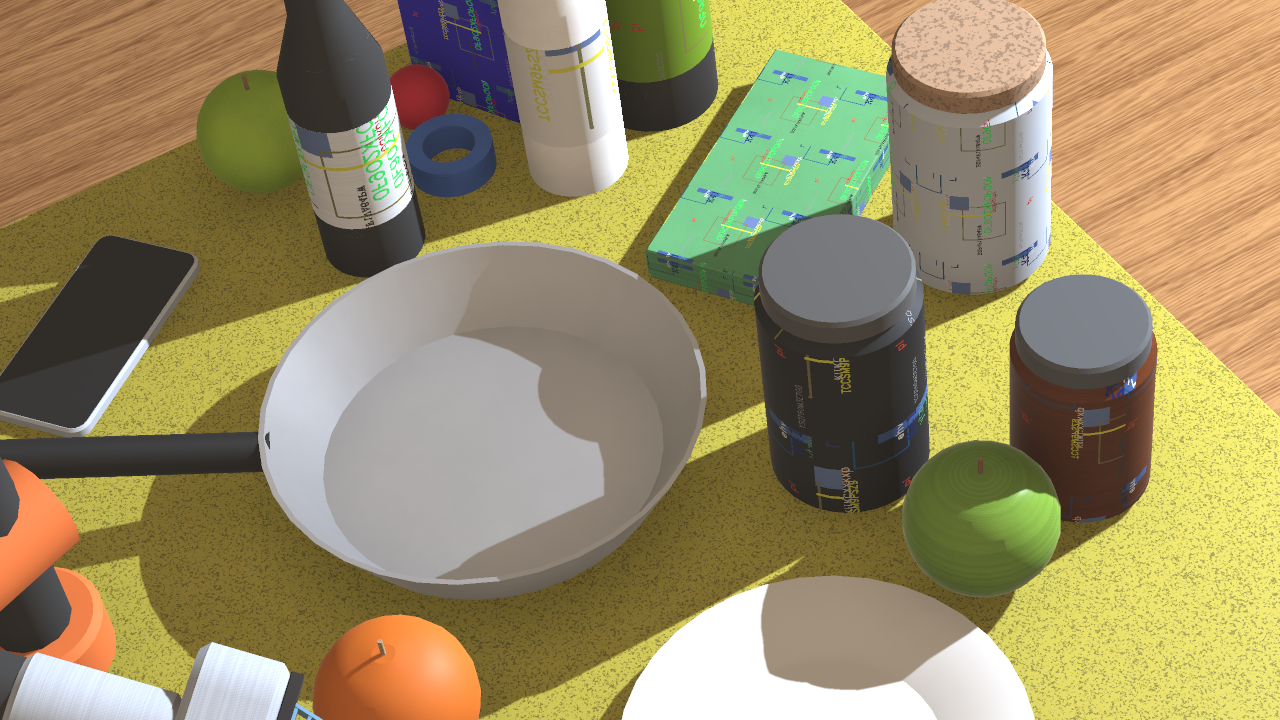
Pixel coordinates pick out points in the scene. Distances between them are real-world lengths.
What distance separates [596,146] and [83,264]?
31.0cm

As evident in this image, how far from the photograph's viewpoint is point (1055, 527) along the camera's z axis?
1.32 metres

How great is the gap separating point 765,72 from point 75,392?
1.468ft

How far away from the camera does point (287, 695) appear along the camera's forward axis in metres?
1.15

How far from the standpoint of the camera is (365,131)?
1.47 metres

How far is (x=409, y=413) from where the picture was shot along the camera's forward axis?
1.47 m

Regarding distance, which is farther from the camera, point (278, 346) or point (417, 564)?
point (278, 346)

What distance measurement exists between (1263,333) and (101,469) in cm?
116.8

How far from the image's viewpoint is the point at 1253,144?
2.39 meters

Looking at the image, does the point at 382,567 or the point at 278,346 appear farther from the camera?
the point at 278,346

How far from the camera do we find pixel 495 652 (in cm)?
135.7

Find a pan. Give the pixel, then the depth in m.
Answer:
[457, 420], 1.460 m

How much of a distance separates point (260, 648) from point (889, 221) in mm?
439

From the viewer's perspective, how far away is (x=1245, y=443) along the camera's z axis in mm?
1396

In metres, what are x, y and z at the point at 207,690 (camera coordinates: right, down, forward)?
(-0.184, 0.141, 1.134)

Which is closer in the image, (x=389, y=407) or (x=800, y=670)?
(x=800, y=670)

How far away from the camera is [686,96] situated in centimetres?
159.0

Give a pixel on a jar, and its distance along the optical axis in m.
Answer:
(1085, 392), 1.296 m

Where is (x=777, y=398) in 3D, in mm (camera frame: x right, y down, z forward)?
(70, 19, 1345)
